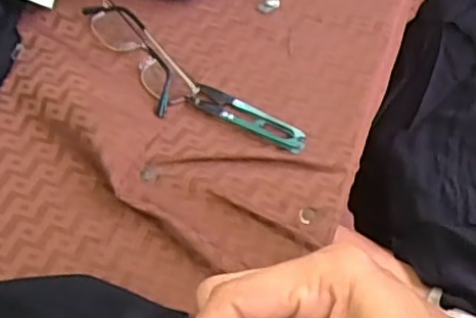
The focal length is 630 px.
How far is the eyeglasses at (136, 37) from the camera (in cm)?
51.5
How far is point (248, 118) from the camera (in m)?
0.487
